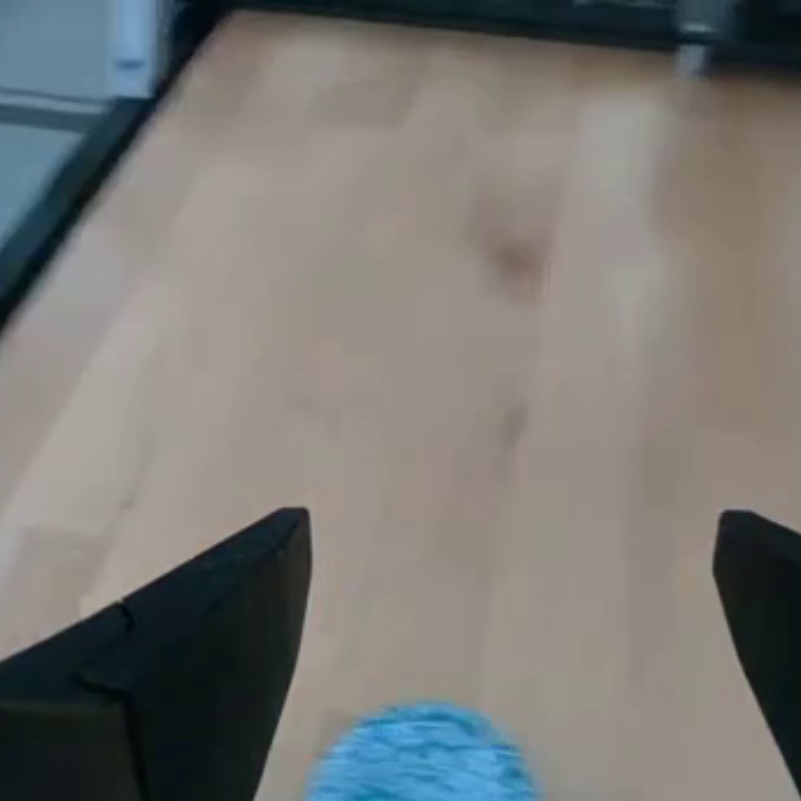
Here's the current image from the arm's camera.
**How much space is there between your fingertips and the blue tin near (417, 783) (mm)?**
Approximately 116 mm.

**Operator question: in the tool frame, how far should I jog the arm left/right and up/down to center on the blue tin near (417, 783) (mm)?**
19 mm left / 102 mm down.

